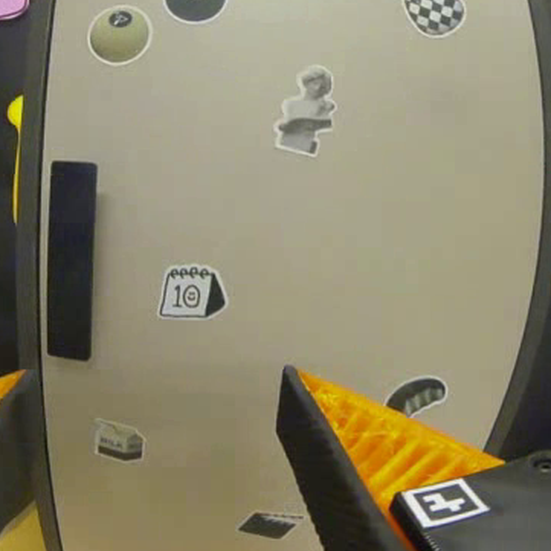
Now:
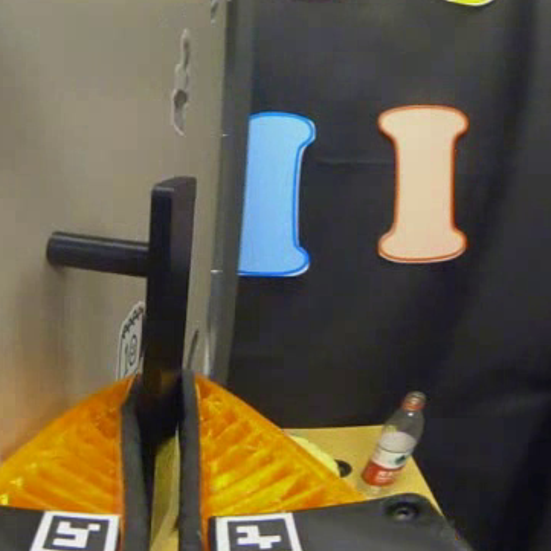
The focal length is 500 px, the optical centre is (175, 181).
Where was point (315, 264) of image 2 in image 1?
hidden
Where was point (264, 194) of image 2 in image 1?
hidden
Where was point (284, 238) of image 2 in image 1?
hidden
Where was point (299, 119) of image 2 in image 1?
hidden
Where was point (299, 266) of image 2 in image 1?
hidden
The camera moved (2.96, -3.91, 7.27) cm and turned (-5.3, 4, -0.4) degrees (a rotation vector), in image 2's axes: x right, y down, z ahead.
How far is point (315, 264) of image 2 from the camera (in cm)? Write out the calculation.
Match in image 1: hidden, so can't triangulate
Estimated depth ≈ 81.8 cm
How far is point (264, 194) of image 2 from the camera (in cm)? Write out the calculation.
Match in image 1: hidden, so can't triangulate
Estimated depth ≈ 82.0 cm
